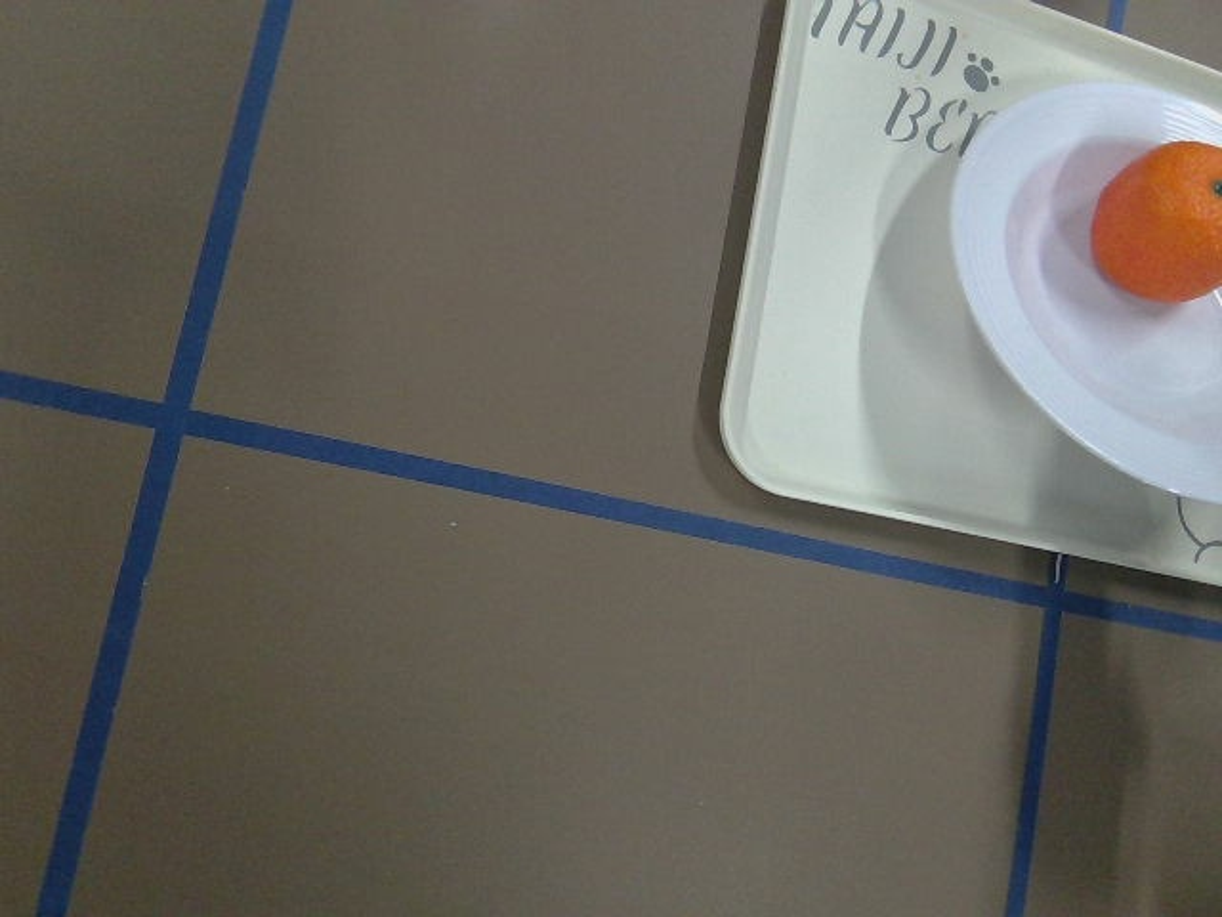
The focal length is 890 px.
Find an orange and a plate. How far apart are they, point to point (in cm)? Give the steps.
Orange: pixel (1156, 230), depth ≈ 39.9 cm
Plate: pixel (1121, 367), depth ≈ 42.0 cm
Offset in the image plane ≈ 6.0 cm
Depth offset = 42.0 - 39.9 = 2.1 cm
Straight-line distance = sqrt(offset in the image plane^2 + depth offset^2) = sqrt(6.0^2 + 2.1^2) = 6.4 cm
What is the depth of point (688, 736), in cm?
37.6
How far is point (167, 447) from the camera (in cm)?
34.0
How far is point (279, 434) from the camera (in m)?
0.35
